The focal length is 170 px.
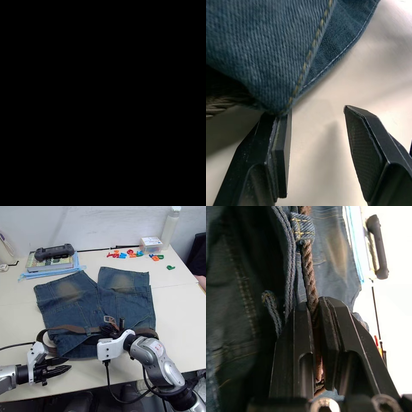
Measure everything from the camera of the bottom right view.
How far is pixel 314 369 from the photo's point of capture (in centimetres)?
6.4

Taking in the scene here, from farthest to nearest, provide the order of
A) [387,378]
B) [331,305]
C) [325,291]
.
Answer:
[325,291], [331,305], [387,378]

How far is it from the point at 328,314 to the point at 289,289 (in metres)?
0.03

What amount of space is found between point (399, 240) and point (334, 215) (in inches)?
16.42

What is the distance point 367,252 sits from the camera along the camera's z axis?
53.9cm

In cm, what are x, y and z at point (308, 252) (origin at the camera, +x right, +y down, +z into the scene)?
(0.0, -3.1, 9.1)

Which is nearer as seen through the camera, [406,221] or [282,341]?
[282,341]

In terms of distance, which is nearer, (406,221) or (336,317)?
(336,317)

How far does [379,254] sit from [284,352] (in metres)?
0.61

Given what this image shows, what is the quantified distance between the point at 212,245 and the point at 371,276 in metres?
0.56

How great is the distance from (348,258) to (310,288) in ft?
1.10

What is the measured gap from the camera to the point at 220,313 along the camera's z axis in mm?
112

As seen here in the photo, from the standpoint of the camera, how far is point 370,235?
58.6cm

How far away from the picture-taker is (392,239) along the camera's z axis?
65.2 centimetres

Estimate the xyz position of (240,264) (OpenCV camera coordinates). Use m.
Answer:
(-0.052, -0.033, 0.124)

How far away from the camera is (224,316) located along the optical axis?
0.11 meters

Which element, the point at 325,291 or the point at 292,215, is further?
the point at 325,291

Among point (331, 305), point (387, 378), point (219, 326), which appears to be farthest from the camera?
point (219, 326)

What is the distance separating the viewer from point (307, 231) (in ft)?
0.30

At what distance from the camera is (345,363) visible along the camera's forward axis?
0.06 m

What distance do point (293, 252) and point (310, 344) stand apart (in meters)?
0.05

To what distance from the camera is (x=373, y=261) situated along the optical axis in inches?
22.66

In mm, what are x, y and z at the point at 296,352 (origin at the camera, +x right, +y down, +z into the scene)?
(-4, 15, 60)
